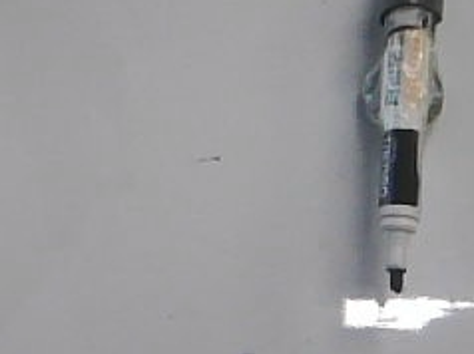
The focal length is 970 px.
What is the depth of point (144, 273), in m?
0.38
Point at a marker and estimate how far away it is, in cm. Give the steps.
Position in the image: (405, 116)
Opposite edges: (369, 109), (438, 111)
Apparent span = sqrt((438 - 369)**2 + (111 - 109)**2) = 69 px
True span ~ 2.6 cm
Depth = focal length * true span / apparent span = 970 * 2.6 / 69 = 36.6 cm
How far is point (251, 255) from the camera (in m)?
0.38
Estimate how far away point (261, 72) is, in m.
0.39
